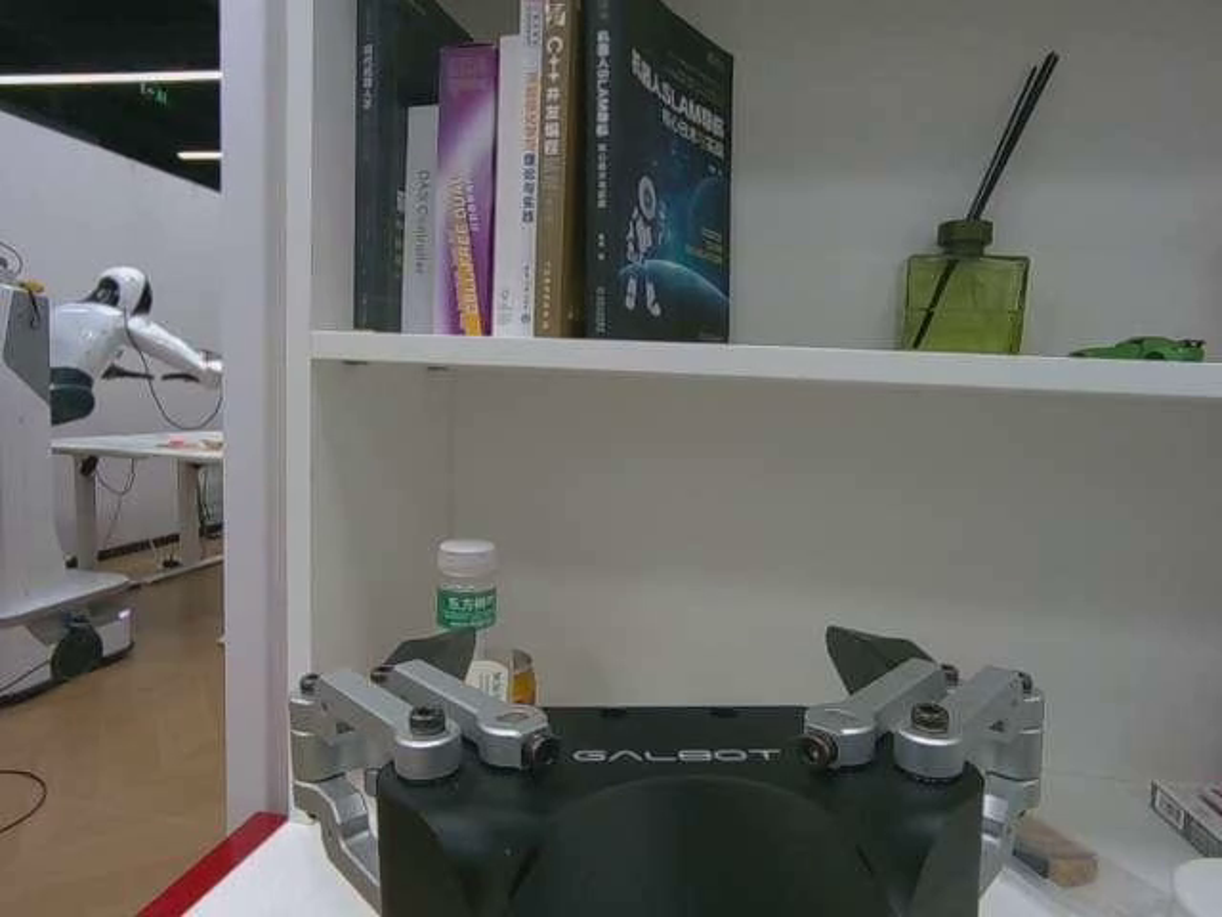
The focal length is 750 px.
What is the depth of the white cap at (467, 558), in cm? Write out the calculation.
True span ≈ 4.1 cm
Opposite edges: (438, 558), (497, 558)
Span in pixels = 497 − 438 = 59 px
Distance = focal length × true span / span in pixels = 750 × 4.1 / 59 = 52.1 cm
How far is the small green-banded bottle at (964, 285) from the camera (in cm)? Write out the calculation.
True span ≈ 9.0 cm
Opposite edges: (905, 281), (1025, 291)
Span in pixels = √((1025 − 905)² + (291 − 281)²) = 120 px
Distance = focal length × true span / span in pixels = 750 × 9.0 / 120 = 56.2 cm
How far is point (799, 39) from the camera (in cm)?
62.5
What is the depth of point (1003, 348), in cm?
59.0
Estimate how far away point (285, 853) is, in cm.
47.7
